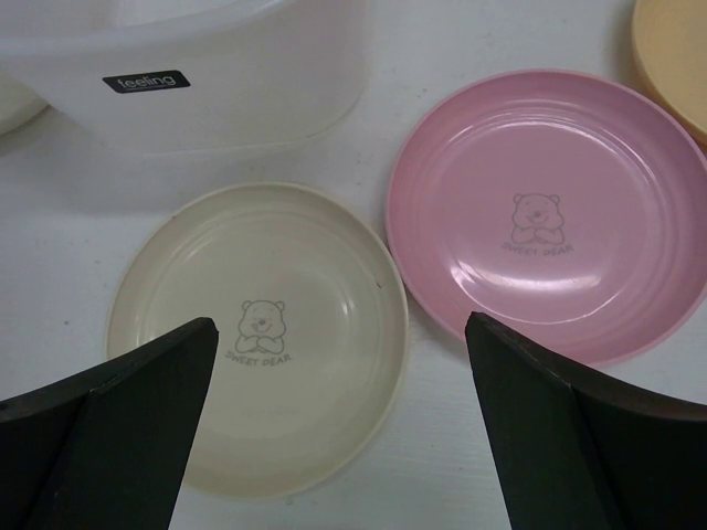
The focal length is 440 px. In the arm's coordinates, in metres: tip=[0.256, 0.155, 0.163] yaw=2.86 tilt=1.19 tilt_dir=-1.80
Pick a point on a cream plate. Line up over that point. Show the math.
Cream plate: pixel (265, 331)
Spot straight below the gripper: (378, 364)
Error right in the image ~ -0.076 m
Error up in the image ~ 0.023 m
Image right, in the arm's axes = (cos(yaw), sin(yaw)) = (cos(2.86), sin(2.86)) = (-0.961, 0.278)
Image up, in the arm's axes = (-sin(yaw), cos(yaw)) = (-0.278, -0.961)
Move = error right * image right + error up * image up = -0.076 * (-0.961, 0.278) + 0.023 * (-0.278, -0.961) = (0.067, -0.043) m
Target = tip + move = (0.256, 0.155) + (0.067, -0.043) = (0.323, 0.112) m
Distance to move = sqrt(0.067**2 + (-0.043)**2) = 0.080 m
Lined up already (within 0.02 m)? 0.080 >= 0.02, so no
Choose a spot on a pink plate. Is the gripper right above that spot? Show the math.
Pink plate: pixel (547, 215)
Spot straight below the gripper: (378, 364)
Error right in the image ~ 0.116 m
Error up in the image ~ 0.094 m
Image right, in the arm's axes = (cos(yaw), sin(yaw)) = (cos(2.86), sin(2.86)) = (-0.961, 0.278)
Image up, in the arm's axes = (-sin(yaw), cos(yaw)) = (-0.278, -0.961)
Move = error right * image right + error up * image up = 0.116 * (-0.961, 0.278) + 0.094 * (-0.278, -0.961) = (-0.138, -0.058) m
Target = tip + move = (0.256, 0.155) + (-0.138, -0.058) = (0.118, 0.097) m
Distance to move = sqrt((-0.138)**2 + (-0.058)**2) = 0.150 m
Lined up (within 0.02 m)? 0.150 >= 0.02, so no
